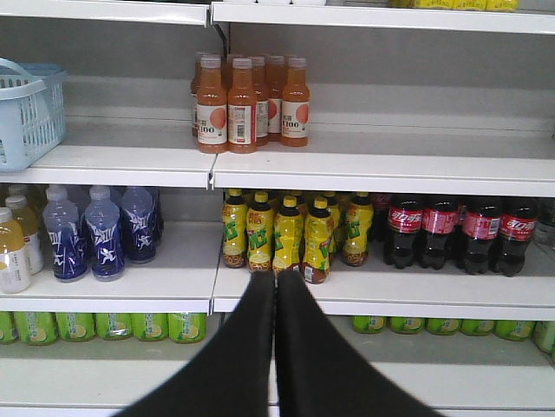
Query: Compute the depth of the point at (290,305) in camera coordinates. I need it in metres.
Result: 0.096 metres
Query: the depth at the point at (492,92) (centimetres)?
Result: 112.0 centimetres
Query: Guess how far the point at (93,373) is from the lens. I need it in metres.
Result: 0.926 metres
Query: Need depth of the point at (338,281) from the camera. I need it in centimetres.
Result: 102.5 centimetres
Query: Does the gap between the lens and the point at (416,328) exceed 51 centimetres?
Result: yes
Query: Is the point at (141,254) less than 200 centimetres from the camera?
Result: yes
